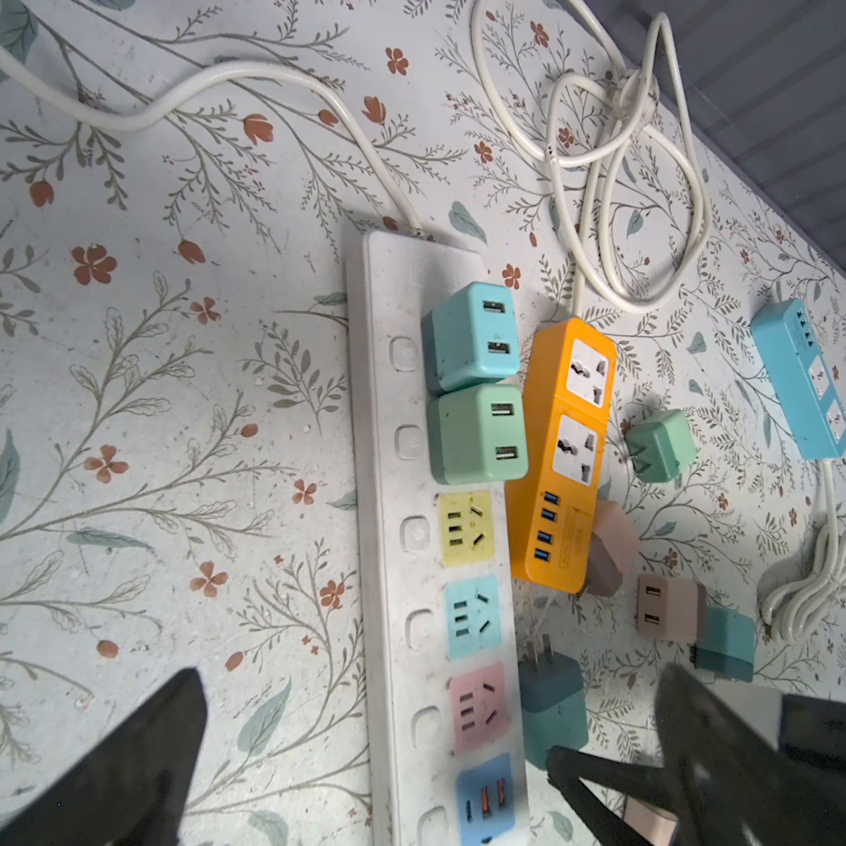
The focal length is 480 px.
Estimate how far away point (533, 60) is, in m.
0.361
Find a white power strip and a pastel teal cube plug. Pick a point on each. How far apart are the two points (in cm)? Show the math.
White power strip: at (445, 724), depth: about 22.8 cm
Pastel teal cube plug: at (468, 330), depth: about 21.0 cm
Gap in the image plane: about 17.4 cm
Depth gap = 22.8 - 21.0 = 1.8 cm
Straight-line distance = sqrt(gap in the image plane^2 + depth gap^2) = sqrt(17.4^2 + 1.8^2) = 17.5 cm
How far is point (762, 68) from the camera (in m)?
0.452
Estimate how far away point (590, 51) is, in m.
0.399
